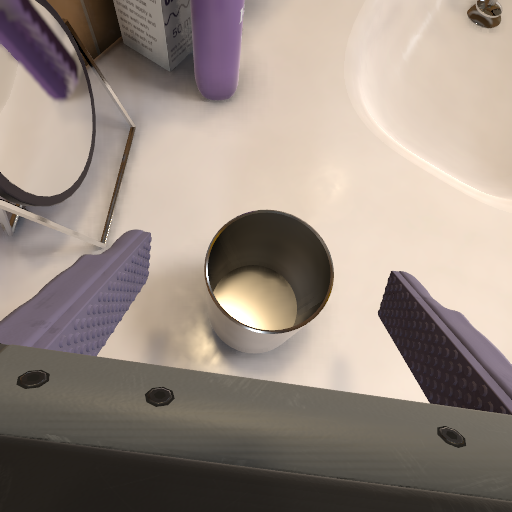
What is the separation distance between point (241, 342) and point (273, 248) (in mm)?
73

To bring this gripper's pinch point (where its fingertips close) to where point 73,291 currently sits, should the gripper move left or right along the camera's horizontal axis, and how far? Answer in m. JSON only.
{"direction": "left", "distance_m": 0.059}

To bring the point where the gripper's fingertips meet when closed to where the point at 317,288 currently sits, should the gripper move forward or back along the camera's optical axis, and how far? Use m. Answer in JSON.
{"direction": "forward", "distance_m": 0.075}

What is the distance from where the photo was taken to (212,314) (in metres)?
0.263

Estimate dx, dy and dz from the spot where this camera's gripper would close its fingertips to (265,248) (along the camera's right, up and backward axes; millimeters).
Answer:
(1, 14, -111)

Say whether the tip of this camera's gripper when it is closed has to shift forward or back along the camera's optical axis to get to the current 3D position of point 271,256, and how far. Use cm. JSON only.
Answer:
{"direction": "forward", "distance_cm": 12.3}

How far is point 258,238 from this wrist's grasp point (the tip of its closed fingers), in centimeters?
9.6

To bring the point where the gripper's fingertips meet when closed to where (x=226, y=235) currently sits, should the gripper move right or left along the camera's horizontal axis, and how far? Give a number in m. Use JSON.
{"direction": "left", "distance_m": 0.024}

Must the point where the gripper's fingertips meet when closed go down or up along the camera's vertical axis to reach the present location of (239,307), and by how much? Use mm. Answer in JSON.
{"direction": "down", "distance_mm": 33}

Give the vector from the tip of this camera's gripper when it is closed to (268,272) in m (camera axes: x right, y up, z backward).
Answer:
(0.005, -0.005, -0.145)

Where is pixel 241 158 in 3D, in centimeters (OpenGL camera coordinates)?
(-1.4, 9.2, -37.2)

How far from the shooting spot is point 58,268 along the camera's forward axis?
0.319 metres

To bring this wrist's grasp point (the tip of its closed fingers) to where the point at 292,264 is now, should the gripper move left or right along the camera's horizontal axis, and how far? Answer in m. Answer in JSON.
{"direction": "right", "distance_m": 0.022}

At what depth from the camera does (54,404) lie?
6.1 cm

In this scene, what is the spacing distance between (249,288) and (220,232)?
10.0 centimetres

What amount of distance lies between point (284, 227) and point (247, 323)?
95 millimetres

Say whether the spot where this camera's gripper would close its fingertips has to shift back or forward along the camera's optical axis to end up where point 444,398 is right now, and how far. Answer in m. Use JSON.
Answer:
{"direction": "back", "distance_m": 0.061}

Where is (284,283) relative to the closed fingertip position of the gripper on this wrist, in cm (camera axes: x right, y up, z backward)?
(1.8, -1.4, -14.3)

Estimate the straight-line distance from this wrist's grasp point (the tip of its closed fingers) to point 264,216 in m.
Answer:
0.070

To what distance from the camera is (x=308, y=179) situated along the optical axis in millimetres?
371
